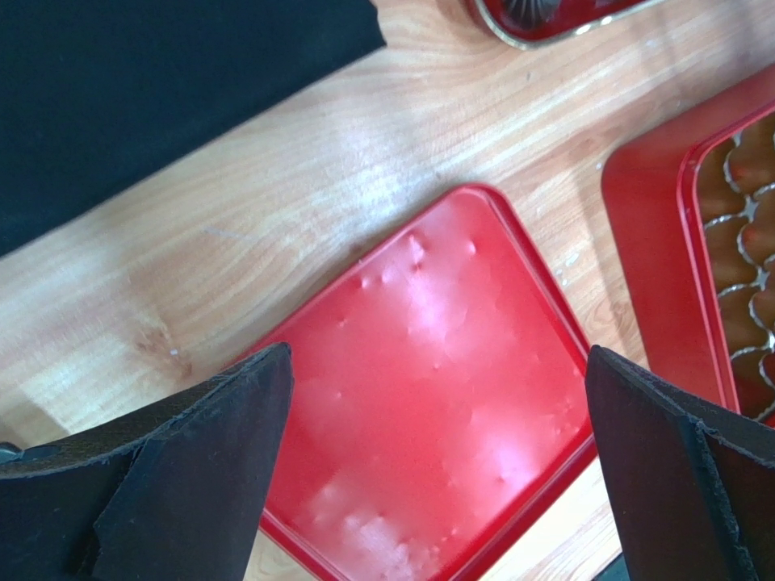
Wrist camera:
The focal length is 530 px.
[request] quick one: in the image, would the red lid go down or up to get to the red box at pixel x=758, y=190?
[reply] Up
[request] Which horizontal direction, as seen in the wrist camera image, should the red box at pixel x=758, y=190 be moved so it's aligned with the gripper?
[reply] Left
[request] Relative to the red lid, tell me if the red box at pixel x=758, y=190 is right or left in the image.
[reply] Right
